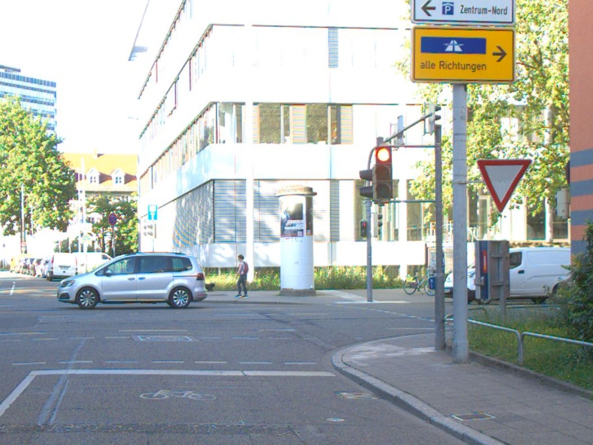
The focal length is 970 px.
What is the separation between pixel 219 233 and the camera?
49418 mm

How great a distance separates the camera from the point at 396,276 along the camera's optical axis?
45.1 metres

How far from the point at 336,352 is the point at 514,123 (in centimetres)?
3085

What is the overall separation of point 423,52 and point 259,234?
36300 millimetres

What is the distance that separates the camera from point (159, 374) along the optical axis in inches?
516

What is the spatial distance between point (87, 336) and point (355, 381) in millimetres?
7392

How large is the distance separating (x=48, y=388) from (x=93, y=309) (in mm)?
17883

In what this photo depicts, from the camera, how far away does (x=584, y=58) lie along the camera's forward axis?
65.8 feet

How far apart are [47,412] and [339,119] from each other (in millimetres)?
42225

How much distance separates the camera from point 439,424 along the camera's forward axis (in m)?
9.84

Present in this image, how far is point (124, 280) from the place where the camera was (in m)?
30.1

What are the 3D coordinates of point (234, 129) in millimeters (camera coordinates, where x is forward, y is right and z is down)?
(50031, -3187, -4545)

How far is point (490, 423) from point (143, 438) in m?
3.38

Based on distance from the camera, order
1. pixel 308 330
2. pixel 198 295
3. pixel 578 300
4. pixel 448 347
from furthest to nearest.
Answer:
1. pixel 198 295
2. pixel 308 330
3. pixel 448 347
4. pixel 578 300

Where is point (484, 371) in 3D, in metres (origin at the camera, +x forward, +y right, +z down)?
(13.00, 2.46, 1.87)

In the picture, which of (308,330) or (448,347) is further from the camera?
(308,330)

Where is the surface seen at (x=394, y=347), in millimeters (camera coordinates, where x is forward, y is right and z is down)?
(17187, 1705, 2077)

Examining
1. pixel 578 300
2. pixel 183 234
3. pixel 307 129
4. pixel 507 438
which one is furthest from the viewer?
pixel 183 234

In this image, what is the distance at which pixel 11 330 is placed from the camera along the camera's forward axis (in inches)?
818

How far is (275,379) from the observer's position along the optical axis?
1303 centimetres

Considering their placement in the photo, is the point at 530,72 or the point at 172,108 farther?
the point at 172,108

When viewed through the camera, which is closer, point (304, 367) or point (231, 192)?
point (304, 367)

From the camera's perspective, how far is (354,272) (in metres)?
43.7
